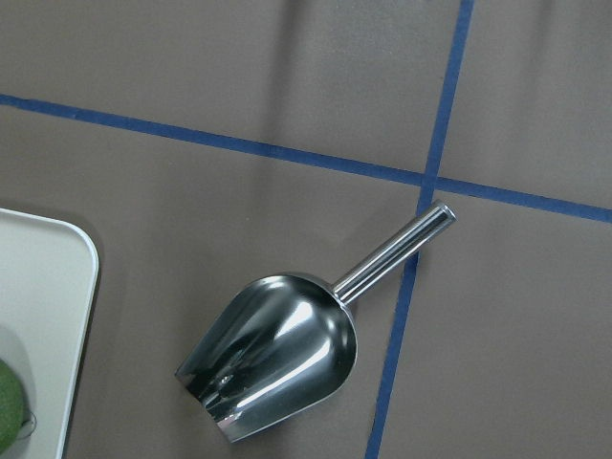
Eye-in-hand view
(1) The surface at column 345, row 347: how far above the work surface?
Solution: 0.025 m
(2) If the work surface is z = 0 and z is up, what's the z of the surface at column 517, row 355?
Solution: 0.000 m
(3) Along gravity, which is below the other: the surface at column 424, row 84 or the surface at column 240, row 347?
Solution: the surface at column 424, row 84
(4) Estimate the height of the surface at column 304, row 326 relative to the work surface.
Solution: 0.023 m
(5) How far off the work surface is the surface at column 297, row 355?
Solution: 0.019 m
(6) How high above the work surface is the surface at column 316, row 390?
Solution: 0.020 m
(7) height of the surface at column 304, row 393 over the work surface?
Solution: 0.019 m
